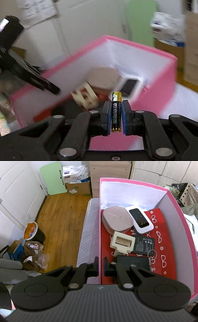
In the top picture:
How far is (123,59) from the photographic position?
1.359ft

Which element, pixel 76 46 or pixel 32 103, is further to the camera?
pixel 76 46

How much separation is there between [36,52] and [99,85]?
1.116 meters

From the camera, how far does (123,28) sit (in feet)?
6.241

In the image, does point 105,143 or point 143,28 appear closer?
point 105,143

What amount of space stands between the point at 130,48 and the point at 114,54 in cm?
7.3

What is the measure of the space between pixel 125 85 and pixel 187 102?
0.152m

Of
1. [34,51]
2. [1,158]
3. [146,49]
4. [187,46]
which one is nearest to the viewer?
[1,158]

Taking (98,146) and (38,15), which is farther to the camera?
(38,15)

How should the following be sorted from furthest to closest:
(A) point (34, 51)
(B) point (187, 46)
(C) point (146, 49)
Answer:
(A) point (34, 51)
(B) point (187, 46)
(C) point (146, 49)

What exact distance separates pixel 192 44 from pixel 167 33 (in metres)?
0.301

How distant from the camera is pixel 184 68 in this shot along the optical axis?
1.242m

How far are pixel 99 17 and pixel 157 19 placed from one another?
24.30 inches

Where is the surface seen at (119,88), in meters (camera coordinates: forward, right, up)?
(0.384, 0.049, -0.019)

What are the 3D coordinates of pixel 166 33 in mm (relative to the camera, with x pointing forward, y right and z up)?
(1293, 587, 407)

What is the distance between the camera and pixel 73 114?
13.57 inches

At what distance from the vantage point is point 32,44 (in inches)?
50.48

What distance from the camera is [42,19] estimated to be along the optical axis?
1.254 meters

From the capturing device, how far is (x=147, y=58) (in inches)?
13.57

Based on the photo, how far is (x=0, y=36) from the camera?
230 mm

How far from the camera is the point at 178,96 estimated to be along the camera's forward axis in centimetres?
34.4

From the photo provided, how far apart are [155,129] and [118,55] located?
36.0 centimetres

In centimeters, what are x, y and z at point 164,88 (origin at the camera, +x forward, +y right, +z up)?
(29.4, 12.5, -1.7)
